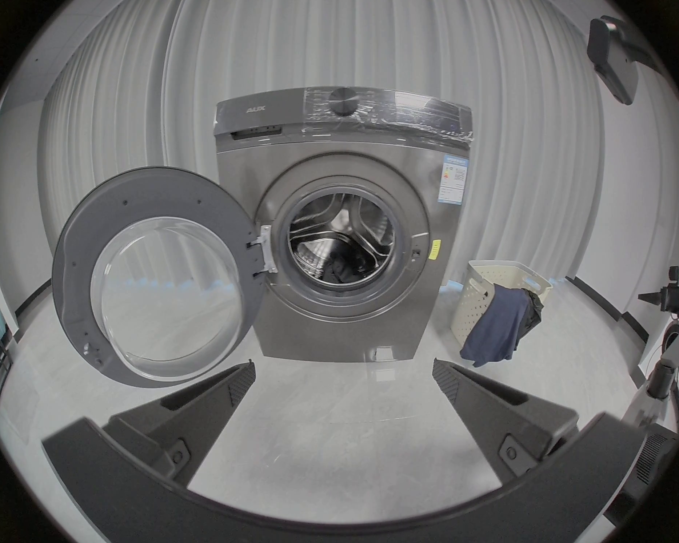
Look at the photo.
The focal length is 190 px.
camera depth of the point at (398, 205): 0.412 meters
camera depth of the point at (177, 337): 0.297 meters
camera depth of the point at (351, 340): 0.610 meters
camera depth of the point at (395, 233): 0.438 meters
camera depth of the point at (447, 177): 0.364 meters
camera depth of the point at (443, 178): 0.365 meters
